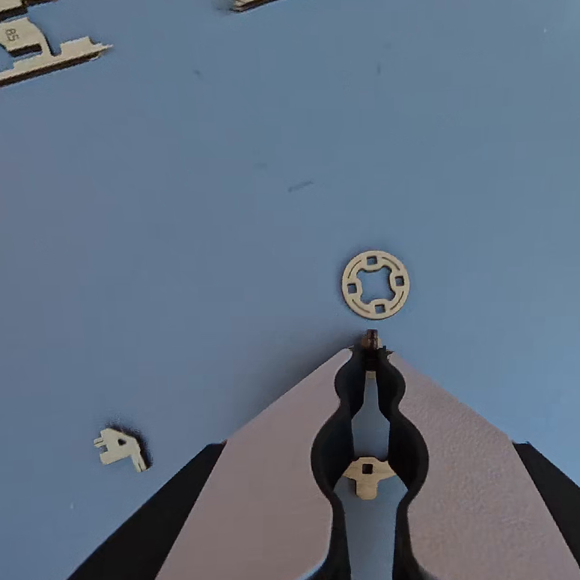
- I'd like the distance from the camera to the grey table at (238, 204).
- approx. 0.168 metres
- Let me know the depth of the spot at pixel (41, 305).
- approx. 0.167 metres
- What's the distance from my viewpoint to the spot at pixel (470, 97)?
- approx. 0.169 metres
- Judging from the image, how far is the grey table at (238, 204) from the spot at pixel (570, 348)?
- approx. 0.119 metres
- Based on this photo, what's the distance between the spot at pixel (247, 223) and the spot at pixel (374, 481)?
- approx. 0.092 metres
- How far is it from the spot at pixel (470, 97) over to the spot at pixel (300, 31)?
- approx. 0.058 metres
